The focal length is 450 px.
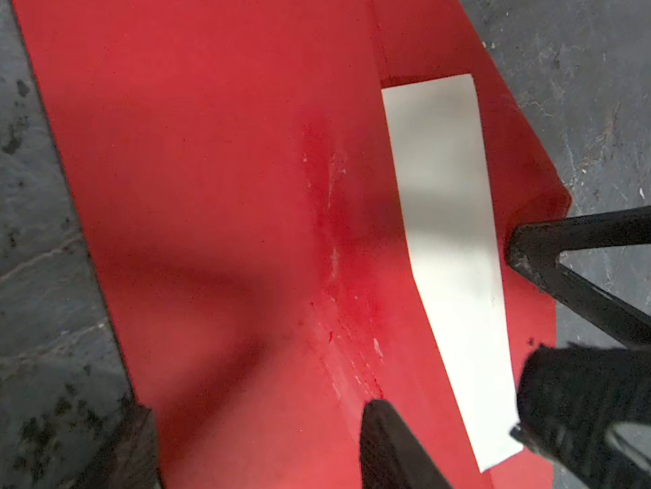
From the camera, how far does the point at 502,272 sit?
189mm

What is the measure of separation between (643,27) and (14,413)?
417mm

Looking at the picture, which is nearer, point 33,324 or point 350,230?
point 33,324

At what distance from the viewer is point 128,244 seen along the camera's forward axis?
94 millimetres

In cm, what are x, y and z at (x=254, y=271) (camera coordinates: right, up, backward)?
(-1.9, -0.6, -11.6)

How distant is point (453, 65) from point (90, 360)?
0.154 m

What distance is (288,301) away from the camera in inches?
4.85

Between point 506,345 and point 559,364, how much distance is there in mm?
100

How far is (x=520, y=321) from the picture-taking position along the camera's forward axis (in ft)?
0.648

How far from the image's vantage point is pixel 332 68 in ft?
0.438

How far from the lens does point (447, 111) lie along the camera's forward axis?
0.169 m

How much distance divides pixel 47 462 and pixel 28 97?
6.7cm

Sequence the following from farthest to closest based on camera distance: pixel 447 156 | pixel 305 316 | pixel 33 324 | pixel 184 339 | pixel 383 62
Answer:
1. pixel 447 156
2. pixel 383 62
3. pixel 305 316
4. pixel 184 339
5. pixel 33 324

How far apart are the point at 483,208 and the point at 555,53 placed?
115 millimetres

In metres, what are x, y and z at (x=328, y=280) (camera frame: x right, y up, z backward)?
(0.000, -0.009, -0.133)

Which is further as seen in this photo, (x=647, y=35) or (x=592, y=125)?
(x=647, y=35)

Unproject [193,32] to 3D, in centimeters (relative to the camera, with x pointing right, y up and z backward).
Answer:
(-3.3, 4.9, -10.3)

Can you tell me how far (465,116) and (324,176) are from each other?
7.4 centimetres

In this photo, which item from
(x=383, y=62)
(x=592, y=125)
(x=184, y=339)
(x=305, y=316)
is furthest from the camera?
(x=592, y=125)

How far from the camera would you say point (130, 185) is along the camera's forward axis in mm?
94

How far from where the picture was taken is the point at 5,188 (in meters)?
0.078

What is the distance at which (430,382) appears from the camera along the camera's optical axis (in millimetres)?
163

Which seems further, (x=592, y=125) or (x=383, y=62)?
(x=592, y=125)
